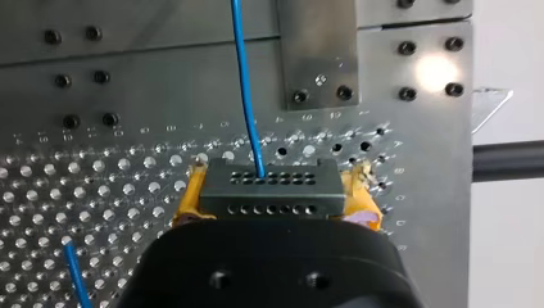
Q1. How far does the camera sit from the surface at x=216, y=194?
A1. Around 11.7 cm.

Q2. How much distance separates the camera from the surface at x=50, y=26?
A2. Around 27.3 cm.

Q3. the surface at x=246, y=31 vs the connector located at x=270, y=188, which is further away
A3. The surface at x=246, y=31.

Q4. What distance is the surface at x=46, y=117 from the camera at?
A4. Around 28.9 cm.

